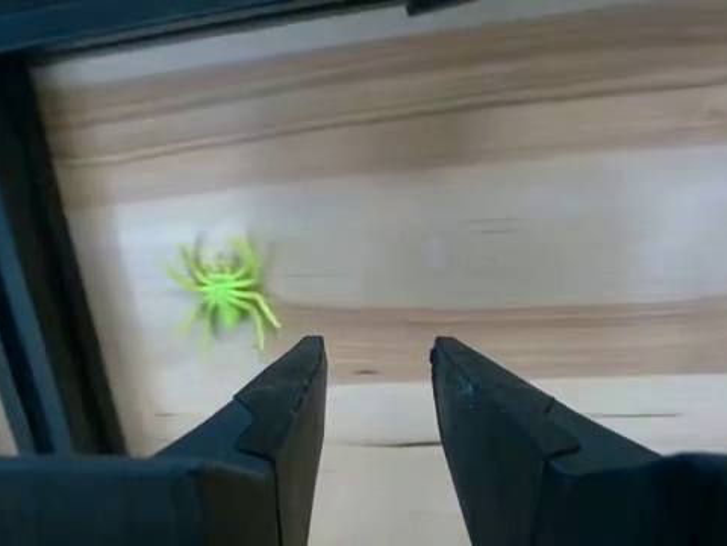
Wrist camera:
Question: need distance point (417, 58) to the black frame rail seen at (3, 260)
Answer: 4.5 in

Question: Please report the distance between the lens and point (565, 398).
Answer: 5.1 in

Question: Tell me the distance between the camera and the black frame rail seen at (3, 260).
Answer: 4.7 in

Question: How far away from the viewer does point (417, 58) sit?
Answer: 4.4 in

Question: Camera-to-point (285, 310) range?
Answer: 5.2 in

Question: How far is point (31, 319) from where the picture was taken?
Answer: 4.9 in

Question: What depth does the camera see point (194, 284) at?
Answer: 5.3 in

